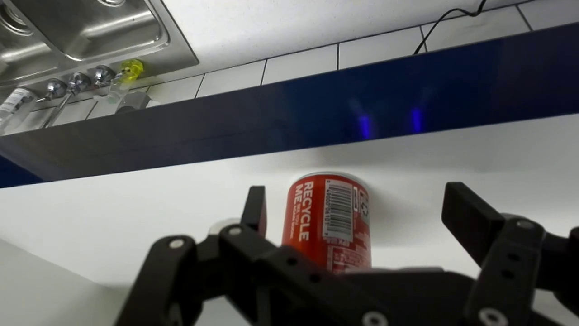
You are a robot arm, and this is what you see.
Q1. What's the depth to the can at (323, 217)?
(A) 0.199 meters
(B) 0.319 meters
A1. (A)

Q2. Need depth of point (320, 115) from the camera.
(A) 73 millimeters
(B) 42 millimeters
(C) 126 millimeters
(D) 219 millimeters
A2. (D)

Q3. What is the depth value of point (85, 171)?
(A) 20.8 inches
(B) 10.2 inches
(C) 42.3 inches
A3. (B)

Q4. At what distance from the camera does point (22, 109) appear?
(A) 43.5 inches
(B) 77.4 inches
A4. (A)

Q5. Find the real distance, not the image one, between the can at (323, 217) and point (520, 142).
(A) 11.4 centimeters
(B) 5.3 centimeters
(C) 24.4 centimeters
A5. (A)

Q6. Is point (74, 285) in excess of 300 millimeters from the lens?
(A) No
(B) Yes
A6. (B)

